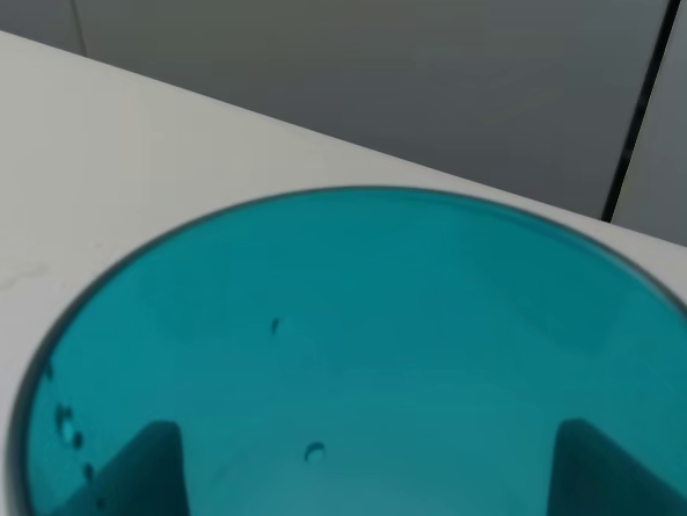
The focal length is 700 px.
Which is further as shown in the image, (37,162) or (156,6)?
(156,6)

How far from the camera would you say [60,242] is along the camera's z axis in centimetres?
25.8

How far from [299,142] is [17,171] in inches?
4.57

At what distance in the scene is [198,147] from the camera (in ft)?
1.011

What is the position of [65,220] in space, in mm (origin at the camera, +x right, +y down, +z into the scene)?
(-105, -14, 268)

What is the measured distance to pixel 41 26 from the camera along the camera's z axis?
1.639 ft

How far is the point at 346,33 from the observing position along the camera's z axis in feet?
1.343

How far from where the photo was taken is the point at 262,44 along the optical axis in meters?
0.437

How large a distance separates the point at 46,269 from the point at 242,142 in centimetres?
10.3

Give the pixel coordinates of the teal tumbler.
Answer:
(364, 366)

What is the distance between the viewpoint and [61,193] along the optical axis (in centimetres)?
28.1

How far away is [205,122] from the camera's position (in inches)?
12.79

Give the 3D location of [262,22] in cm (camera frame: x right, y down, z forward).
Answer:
(-4.9, -14.1, 42.7)

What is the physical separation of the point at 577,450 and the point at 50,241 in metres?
0.212

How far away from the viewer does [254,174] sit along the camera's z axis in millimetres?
293

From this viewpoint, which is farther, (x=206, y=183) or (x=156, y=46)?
(x=156, y=46)

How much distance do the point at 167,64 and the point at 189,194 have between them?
0.739ft
